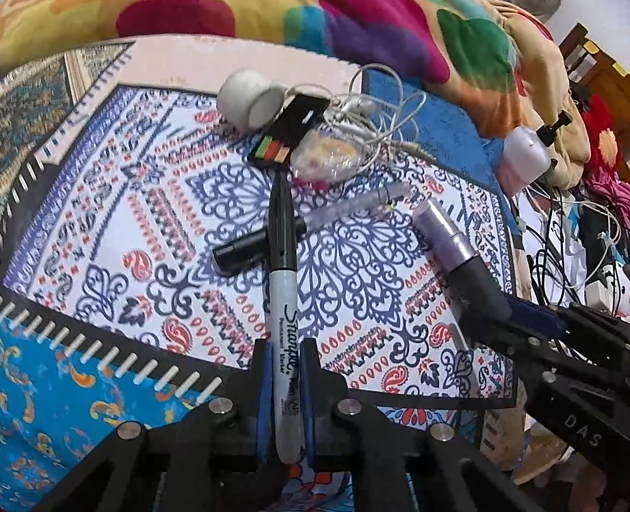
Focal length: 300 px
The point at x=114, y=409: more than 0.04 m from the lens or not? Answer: yes
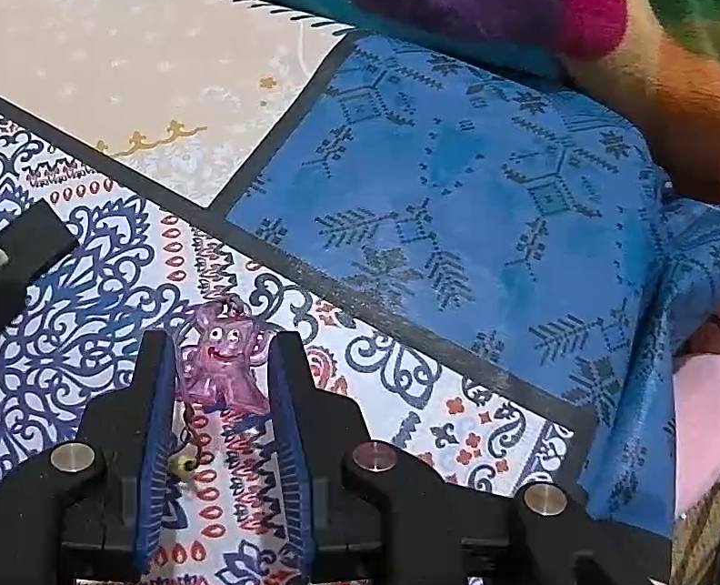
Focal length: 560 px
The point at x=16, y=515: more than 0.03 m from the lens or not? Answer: yes
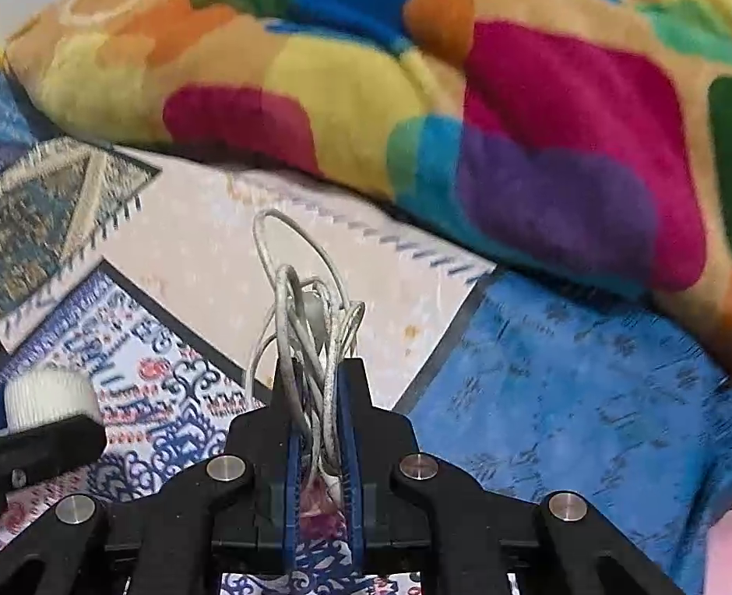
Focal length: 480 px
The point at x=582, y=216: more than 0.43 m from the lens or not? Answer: no
